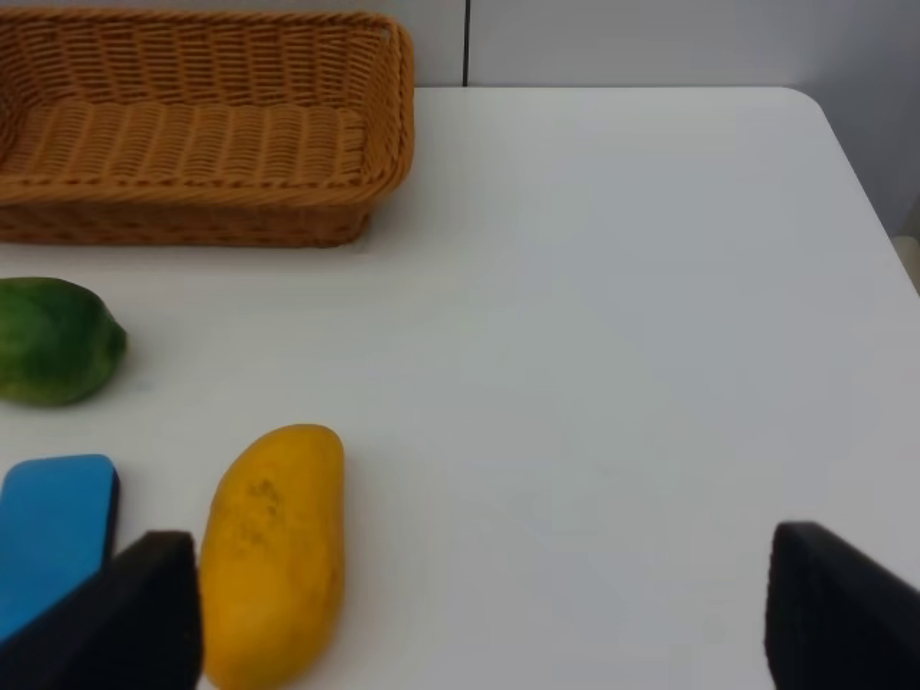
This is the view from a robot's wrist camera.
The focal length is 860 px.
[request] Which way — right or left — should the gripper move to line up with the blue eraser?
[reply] left
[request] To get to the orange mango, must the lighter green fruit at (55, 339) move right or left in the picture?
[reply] right
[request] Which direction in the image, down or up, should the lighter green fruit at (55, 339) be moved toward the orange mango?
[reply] down
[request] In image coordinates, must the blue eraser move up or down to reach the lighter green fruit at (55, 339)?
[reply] up
